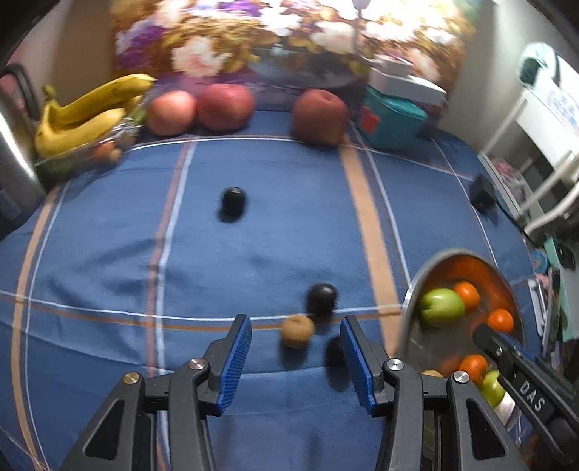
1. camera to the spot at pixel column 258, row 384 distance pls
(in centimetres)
I'd estimate 14.6 centimeters.
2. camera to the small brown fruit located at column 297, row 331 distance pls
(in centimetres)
I'd estimate 15.5 centimeters.
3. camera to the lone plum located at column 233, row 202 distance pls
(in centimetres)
I'd estimate 21.0 centimeters.
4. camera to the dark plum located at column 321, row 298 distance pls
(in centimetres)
I'd estimate 16.9 centimeters.
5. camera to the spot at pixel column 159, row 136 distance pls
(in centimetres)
I'd estimate 27.0 centimeters.
